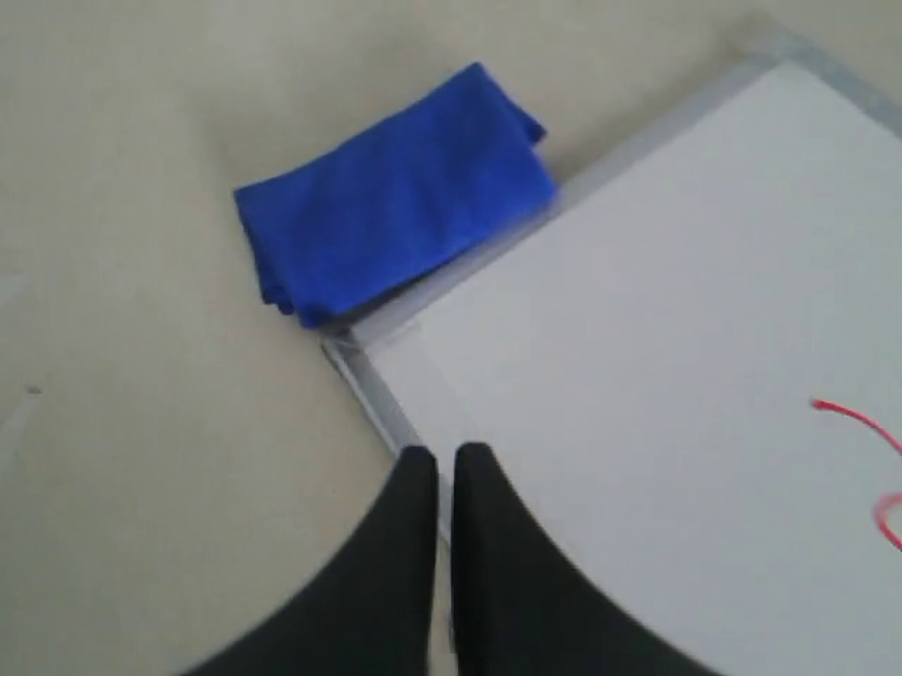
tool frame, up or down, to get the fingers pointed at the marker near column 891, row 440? Down
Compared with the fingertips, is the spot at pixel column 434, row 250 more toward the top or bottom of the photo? Top
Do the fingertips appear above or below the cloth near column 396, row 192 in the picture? Below
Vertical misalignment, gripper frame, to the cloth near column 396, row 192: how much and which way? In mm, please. Up: 8 mm
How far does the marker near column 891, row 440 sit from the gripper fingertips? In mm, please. 243 mm
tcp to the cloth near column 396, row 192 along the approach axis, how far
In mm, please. 231 mm
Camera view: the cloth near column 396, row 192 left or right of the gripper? Left
